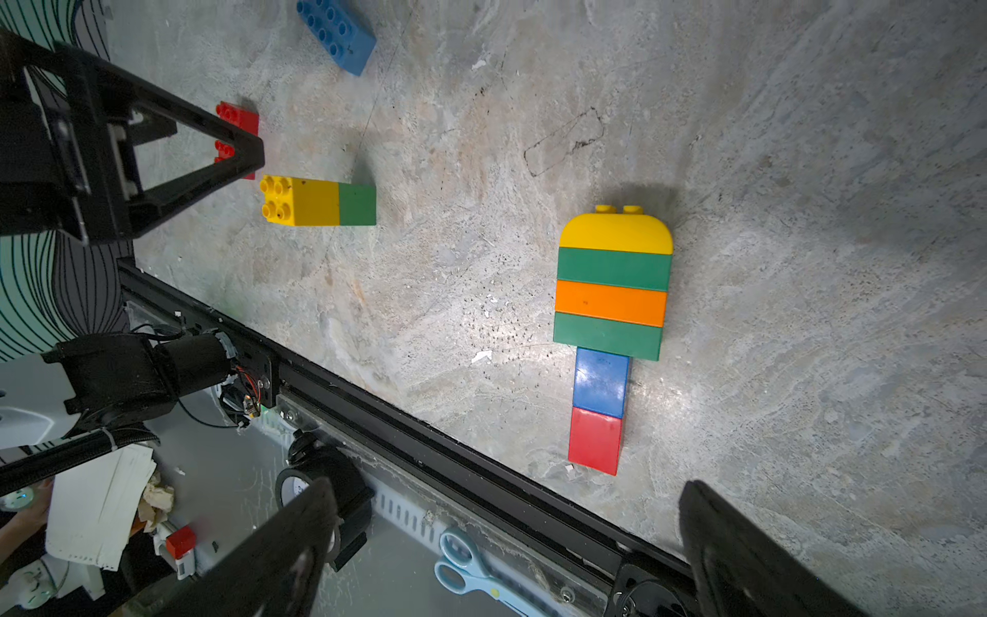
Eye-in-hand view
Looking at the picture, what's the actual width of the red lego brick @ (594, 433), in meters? The red lego brick @ (594, 433) has a width of 0.032m.
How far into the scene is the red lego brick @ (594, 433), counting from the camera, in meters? The range from the camera to the red lego brick @ (594, 433) is 0.225m.
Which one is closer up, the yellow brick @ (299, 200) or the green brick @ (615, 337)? Of the yellow brick @ (299, 200) and the green brick @ (615, 337), nearest the camera position is the green brick.
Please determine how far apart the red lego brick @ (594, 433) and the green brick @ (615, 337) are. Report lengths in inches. A string stretched from the red lego brick @ (594, 433) to the green brick @ (615, 337) would measure 2.5in.
